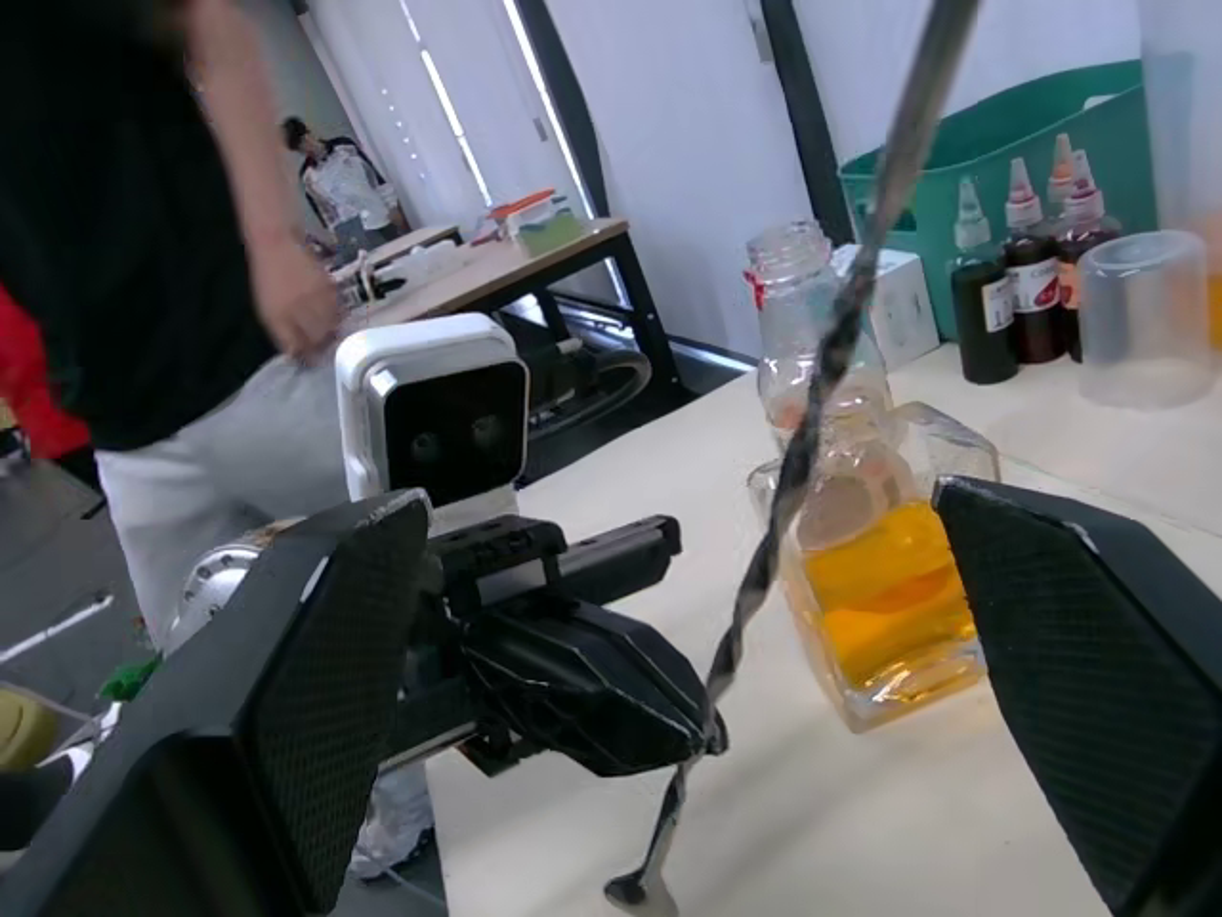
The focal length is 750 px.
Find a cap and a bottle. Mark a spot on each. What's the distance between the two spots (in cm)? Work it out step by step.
Cap: at (1024, 211), depth ≈ 50.7 cm
Bottle: at (982, 287), depth ≈ 51.2 cm
Gap in the image plane ≈ 5.8 cm
Depth gap = 51.2 - 50.7 = 0.5 cm
Straight-line distance = √(gap in the image plane² + depth gap²) = √(5.8² + 0.5²) = 5.8 cm
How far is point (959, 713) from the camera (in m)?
0.32
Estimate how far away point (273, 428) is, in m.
0.88
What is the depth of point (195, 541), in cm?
89.3
